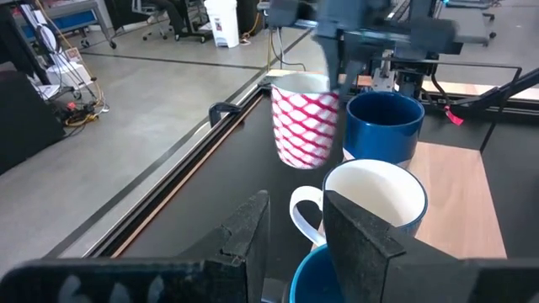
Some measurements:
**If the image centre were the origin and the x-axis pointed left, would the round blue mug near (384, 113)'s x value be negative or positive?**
negative

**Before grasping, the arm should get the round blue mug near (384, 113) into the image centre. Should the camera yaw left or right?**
right

